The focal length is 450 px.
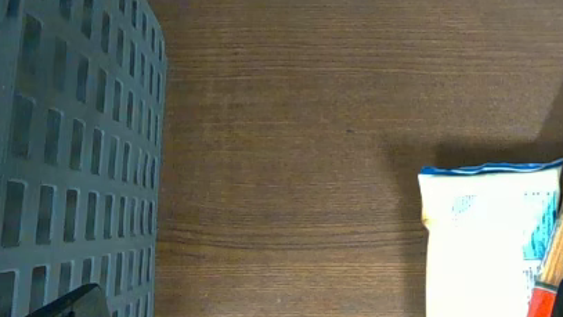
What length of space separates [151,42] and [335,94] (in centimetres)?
17.0

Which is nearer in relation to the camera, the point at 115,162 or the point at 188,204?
the point at 115,162

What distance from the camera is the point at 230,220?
427mm

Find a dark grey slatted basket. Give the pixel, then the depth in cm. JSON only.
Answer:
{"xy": [42, 132], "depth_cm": 20.6}

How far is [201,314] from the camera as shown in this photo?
41.7 centimetres

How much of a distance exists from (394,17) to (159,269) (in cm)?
33.0

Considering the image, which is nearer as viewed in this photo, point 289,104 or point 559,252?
point 559,252

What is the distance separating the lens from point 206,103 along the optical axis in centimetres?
44.7

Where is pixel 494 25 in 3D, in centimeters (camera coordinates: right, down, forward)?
(21.3, -13.3, 42.4)

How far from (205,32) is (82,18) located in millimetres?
221

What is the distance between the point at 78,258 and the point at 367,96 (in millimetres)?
284

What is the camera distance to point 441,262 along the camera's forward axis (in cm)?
37.0

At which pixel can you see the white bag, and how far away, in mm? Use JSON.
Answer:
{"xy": [498, 273], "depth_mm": 361}

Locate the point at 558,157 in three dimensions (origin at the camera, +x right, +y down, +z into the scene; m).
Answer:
(0.263, -0.001, 0.398)

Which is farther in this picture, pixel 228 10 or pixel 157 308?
pixel 228 10

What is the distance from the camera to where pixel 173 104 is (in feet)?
1.478

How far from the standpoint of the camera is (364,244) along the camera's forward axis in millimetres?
408

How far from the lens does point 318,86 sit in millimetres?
436

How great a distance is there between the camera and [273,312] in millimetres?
410
